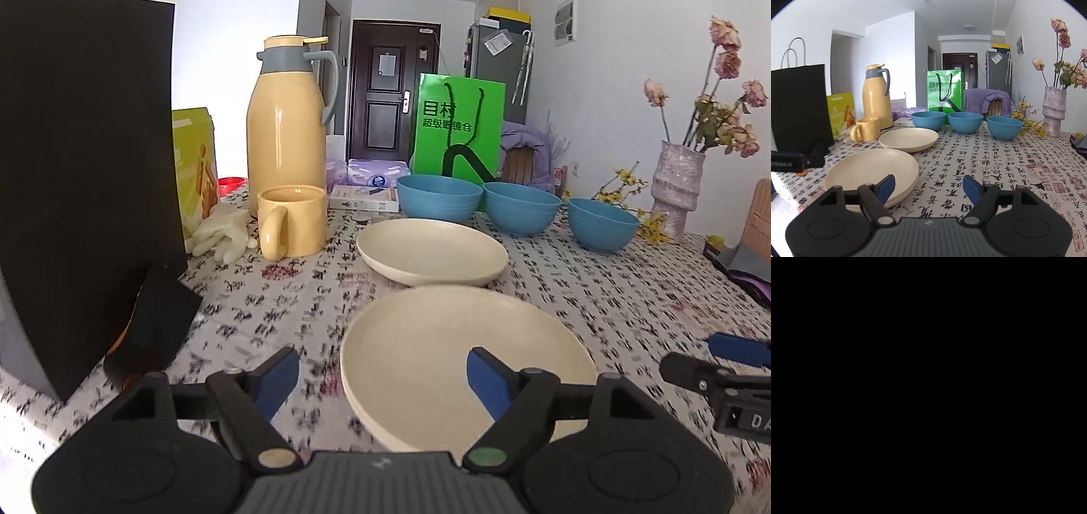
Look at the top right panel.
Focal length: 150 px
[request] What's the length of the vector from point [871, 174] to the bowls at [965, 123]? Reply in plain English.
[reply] As the crow flies, point [871, 174] to the bowls at [965, 123] is 37.7 cm.
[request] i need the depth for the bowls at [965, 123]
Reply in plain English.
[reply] By my estimate, the bowls at [965, 123] are 53.2 cm from the camera.
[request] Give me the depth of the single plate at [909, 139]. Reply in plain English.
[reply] Looking through the camera, the single plate at [909, 139] is about 54.1 cm away.
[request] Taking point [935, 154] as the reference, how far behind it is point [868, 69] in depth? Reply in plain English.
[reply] Seen from the camera, point [868, 69] lies further off than point [935, 154] by about 17.2 cm.
